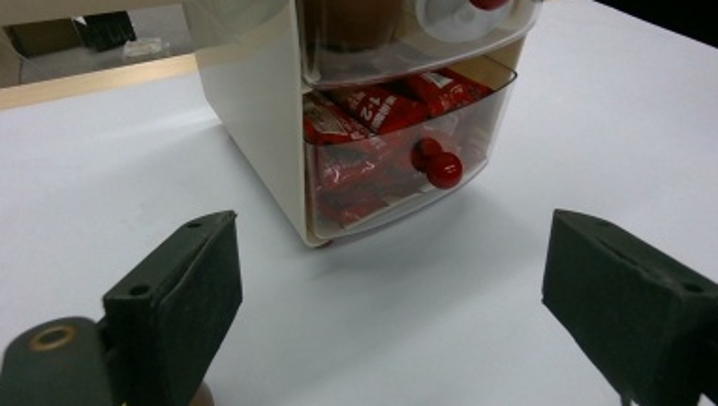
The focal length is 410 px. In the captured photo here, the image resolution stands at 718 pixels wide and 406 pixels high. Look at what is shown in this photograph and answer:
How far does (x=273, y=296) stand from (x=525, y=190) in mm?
173

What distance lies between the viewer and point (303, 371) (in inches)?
6.95

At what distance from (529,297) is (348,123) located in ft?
0.42

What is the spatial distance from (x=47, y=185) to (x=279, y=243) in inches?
6.10

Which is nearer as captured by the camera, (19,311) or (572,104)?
(19,311)

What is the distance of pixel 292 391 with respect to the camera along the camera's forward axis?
170mm

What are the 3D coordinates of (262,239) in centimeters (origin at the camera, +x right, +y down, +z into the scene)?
(-5.4, 2.0, 22.8)

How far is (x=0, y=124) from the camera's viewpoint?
29.6 cm

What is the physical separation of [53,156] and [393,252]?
0.24 m

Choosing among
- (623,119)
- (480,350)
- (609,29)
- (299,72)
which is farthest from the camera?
(609,29)

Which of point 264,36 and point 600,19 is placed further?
point 600,19

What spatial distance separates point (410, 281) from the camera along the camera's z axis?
21.2 cm

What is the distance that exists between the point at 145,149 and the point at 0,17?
1408 mm

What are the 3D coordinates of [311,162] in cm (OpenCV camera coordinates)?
(-1.9, -1.6, 16.6)

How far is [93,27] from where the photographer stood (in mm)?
1786

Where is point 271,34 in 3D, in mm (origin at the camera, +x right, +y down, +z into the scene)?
(-31, -60, 145)

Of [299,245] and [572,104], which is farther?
[572,104]

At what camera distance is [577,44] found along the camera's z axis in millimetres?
445

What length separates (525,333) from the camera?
193mm

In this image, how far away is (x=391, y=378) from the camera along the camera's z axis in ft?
0.58

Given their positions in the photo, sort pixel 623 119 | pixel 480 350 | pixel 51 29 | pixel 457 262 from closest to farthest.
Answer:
pixel 480 350, pixel 457 262, pixel 623 119, pixel 51 29

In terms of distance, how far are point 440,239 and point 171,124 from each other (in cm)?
21.5

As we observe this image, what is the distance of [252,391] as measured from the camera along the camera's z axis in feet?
0.56
